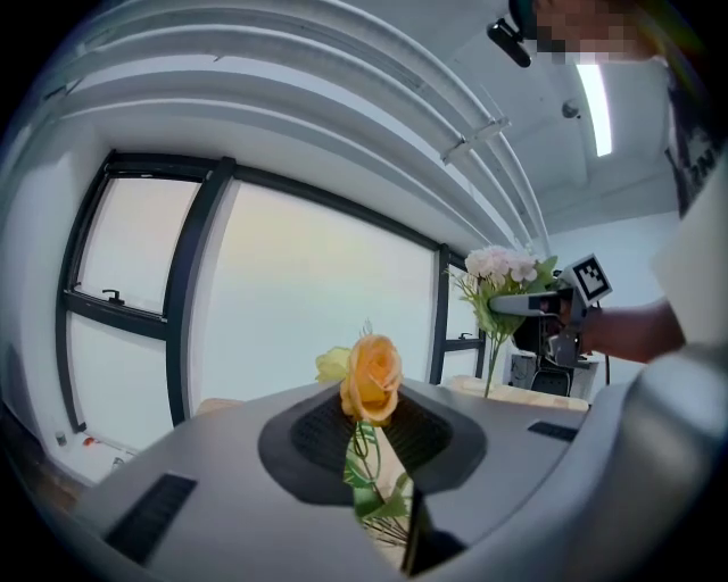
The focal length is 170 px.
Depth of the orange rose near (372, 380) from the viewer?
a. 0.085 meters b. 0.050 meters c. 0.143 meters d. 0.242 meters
a
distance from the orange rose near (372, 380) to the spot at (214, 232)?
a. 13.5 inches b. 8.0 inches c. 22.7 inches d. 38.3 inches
d
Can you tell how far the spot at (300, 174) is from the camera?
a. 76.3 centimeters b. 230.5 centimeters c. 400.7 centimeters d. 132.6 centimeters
a
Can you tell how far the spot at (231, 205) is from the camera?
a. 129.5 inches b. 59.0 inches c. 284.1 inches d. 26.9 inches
d
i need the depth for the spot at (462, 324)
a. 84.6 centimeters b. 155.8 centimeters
b
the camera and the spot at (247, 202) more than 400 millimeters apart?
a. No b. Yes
b
